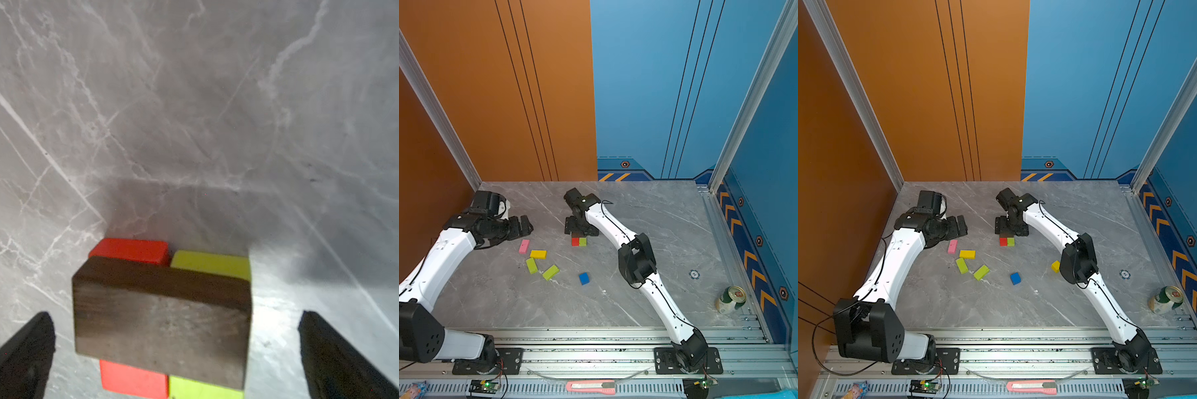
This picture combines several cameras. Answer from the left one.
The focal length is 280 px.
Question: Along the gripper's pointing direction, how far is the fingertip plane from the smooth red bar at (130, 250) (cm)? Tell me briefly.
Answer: 2.3 cm along the approach axis.

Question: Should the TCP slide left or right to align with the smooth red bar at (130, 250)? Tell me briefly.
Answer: Hmm, left.

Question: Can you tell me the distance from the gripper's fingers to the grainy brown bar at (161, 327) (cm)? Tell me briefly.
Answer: The gap is 0.6 cm.

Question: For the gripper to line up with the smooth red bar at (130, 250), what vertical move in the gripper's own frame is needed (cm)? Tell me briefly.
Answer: Just 1.1 cm up.

